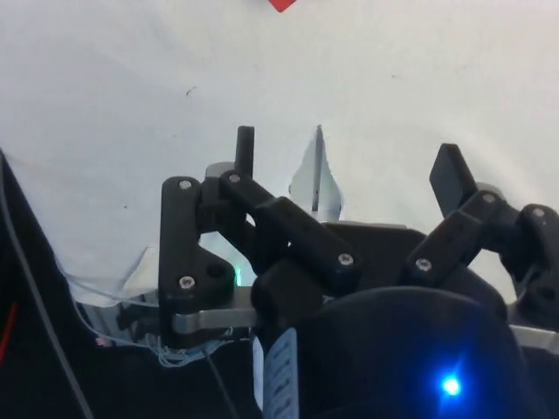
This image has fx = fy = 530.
(1) How far off is the spot at (429, 170) from whoever took this picture?
Solution: About 70.1 centimeters
(2) Determine whether the spot at (307, 43) is positioned at a distance of less than 40 centimeters from the camera. Return a boolean.
Solution: False
(3) Tell me which of the spot at (120, 265) and the spot at (92, 400) sits nearer to the lens.
Solution: The spot at (120, 265)
(4) depth from camera for the spot at (80, 106)
Solution: About 60.1 centimeters
(5) How far is the spot at (413, 16) from me, looking through this camera?
Solution: About 53.9 centimeters
(6) Looking at this photo, what's the depth of the spot at (214, 24)?
Solution: About 53.4 centimeters
